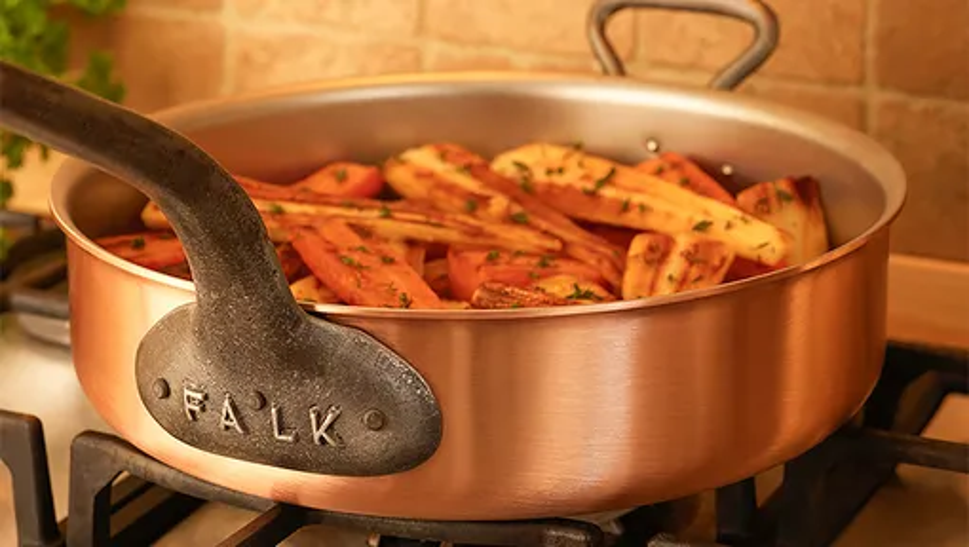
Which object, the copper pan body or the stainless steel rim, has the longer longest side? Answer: The stainless steel rim
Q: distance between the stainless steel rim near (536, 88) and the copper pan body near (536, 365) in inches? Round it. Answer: Approx. 10 in
